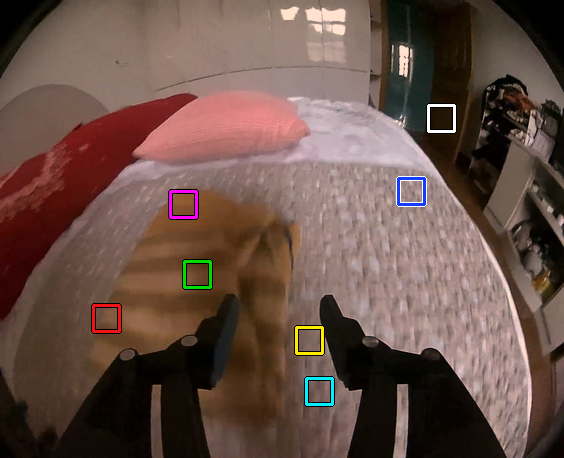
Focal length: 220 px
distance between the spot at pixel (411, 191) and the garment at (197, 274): 40 cm.
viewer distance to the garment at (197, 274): 18 cm.
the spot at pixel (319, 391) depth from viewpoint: 16 cm.
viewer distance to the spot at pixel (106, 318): 16 cm.
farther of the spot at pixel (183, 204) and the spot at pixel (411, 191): The spot at pixel (411, 191).
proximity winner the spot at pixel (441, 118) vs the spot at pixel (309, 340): The spot at pixel (309, 340).
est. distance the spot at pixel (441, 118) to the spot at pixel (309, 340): 296 cm.
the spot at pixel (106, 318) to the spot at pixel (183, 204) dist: 19 cm.
